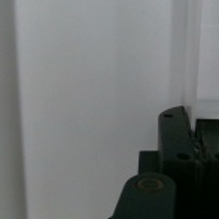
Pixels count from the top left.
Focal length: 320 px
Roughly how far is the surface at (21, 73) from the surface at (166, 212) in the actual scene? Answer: ~128 millimeters
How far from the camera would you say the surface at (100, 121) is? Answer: ~167 millimeters
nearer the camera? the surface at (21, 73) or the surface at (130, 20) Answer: the surface at (130, 20)
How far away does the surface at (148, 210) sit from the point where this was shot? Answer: ~64 millimeters
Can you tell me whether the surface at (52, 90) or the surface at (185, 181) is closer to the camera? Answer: the surface at (185, 181)
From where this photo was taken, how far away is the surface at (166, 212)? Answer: ~63 millimeters
